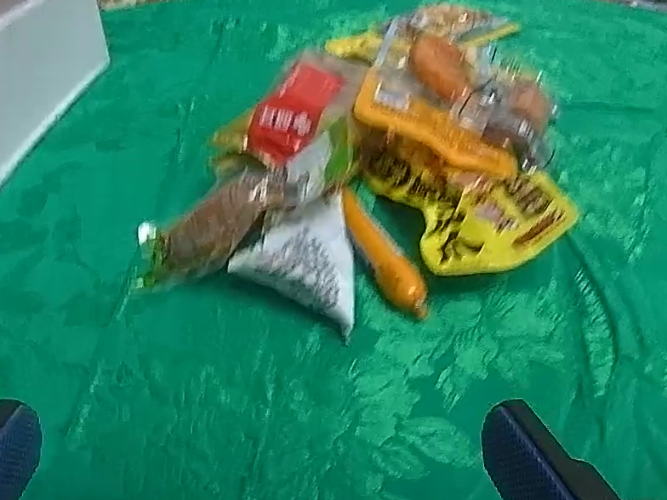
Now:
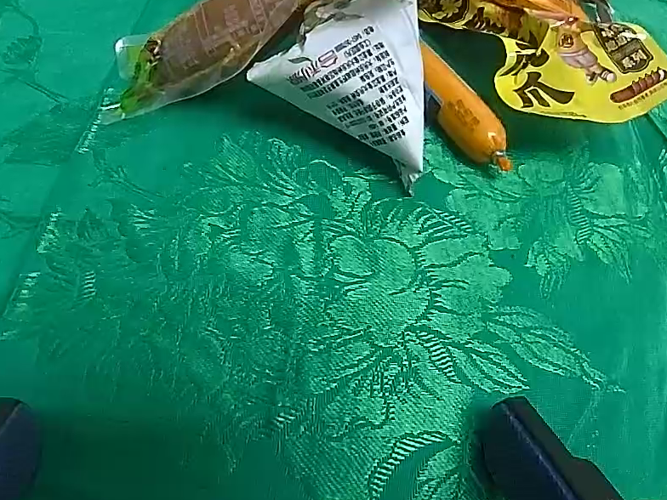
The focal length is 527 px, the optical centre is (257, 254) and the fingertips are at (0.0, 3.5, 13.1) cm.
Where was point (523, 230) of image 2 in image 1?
[437, 360]
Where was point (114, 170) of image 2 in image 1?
[140, 332]
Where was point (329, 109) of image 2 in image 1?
[285, 288]
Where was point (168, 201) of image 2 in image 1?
[178, 356]
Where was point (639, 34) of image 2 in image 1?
[542, 181]
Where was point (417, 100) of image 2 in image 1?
[346, 277]
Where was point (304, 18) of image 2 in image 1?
[263, 222]
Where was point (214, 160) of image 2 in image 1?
[210, 325]
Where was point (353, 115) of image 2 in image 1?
[301, 292]
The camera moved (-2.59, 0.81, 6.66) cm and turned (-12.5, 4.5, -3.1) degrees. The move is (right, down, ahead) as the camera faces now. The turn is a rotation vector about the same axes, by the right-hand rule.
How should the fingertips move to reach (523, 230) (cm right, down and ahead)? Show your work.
Same point in image 1: (437, 360)
Lens distortion: too large to triangulate
Estimated depth ≈ 14.5 cm
Right of the camera ≈ 8.0 cm
Down from the camera ≈ -0.7 cm
Offset = (right, down, depth) − fingertips = (8.0, -0.7, 14.5) − (0.0, 3.5, 13.1) = (8.0, -4.2, 1.4) cm
If I closed now, would that point be between the fingertips? no
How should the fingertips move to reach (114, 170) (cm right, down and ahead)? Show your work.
Same point in image 1: (140, 332)
Lens distortion: too large to triangulate
Estimated depth ≈ 15.8 cm
Right of the camera ≈ -4.5 cm
Down from the camera ≈ -2.6 cm
Offset = (right, down, depth) − fingertips = (-4.5, -2.6, 15.8) − (0.0, 3.5, 13.1) = (-4.5, -6.1, 2.7) cm
If I closed now, would that point be between the fingertips? no
